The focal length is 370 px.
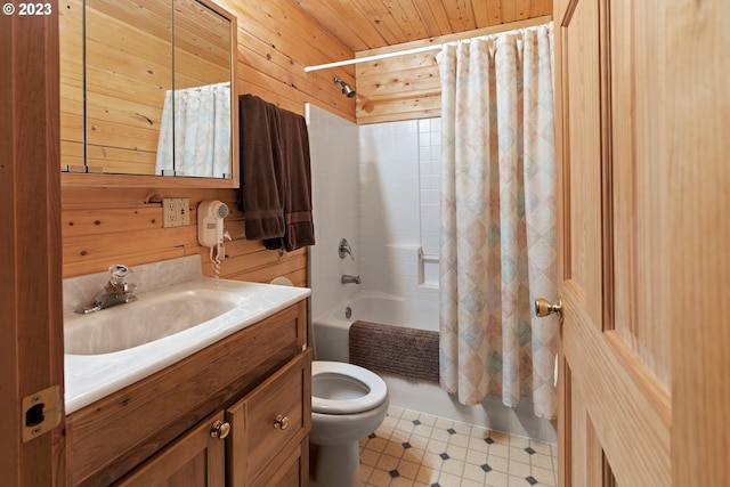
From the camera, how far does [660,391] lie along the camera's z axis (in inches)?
14.7

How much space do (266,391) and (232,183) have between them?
32.9 inches

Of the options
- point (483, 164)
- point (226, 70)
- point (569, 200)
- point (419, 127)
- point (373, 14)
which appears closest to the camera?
point (569, 200)

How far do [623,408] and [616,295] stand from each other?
150mm

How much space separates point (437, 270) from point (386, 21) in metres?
1.71

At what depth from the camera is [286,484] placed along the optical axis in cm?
113

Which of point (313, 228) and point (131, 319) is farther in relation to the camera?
point (313, 228)

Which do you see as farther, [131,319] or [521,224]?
[521,224]

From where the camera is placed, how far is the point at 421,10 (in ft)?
7.27

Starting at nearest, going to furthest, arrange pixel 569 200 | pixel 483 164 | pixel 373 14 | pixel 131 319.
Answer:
pixel 569 200, pixel 131 319, pixel 483 164, pixel 373 14

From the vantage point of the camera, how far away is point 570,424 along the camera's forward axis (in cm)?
84

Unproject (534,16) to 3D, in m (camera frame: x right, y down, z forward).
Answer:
(1.07, -1.44, 2.31)

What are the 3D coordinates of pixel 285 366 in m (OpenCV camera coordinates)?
(-0.24, 0.37, 1.10)

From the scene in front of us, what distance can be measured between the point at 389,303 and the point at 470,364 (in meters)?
0.96

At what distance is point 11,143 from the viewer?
371 millimetres

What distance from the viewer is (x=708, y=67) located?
248mm

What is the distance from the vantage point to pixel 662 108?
344 millimetres

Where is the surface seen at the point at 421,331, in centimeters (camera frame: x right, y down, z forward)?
(32, 50, 208)

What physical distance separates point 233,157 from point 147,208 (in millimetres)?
376

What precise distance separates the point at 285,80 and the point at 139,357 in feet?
5.51

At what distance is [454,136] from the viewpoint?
1.97 metres

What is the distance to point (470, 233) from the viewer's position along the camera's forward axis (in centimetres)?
191
